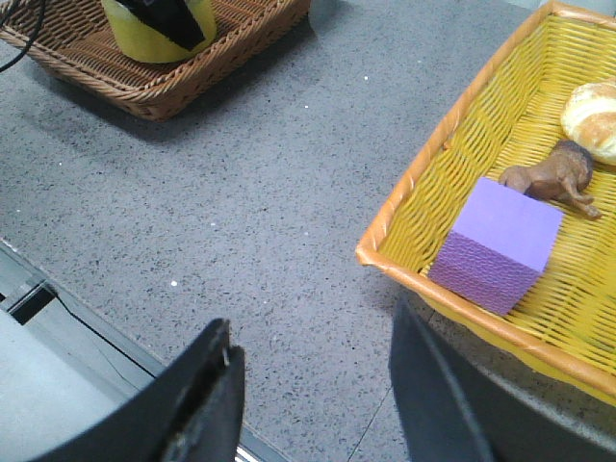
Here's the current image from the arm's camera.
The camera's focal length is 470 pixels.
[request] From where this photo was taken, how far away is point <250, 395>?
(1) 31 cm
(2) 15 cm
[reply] 1
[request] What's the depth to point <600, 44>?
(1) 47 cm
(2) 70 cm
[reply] 1
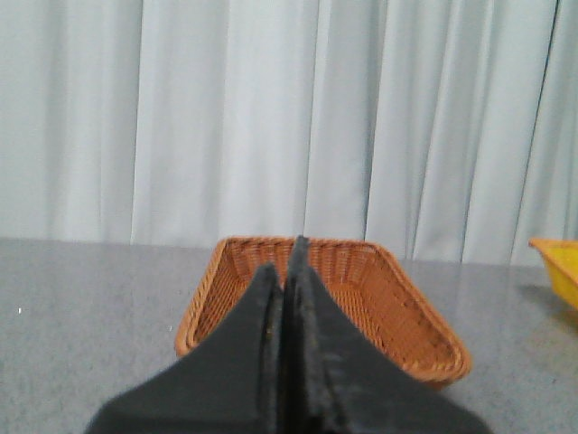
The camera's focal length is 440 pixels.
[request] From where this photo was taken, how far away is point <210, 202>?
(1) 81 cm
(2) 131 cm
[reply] 1
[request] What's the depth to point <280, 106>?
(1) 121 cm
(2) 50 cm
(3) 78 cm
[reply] 3
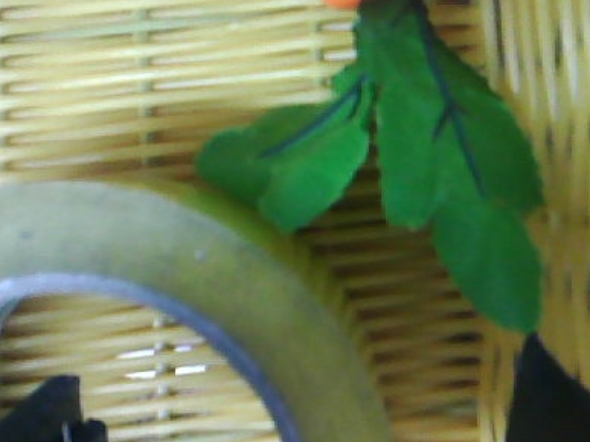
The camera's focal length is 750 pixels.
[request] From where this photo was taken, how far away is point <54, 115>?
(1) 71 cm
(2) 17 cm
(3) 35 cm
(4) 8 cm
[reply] 2
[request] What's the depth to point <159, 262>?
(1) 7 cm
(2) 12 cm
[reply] 2
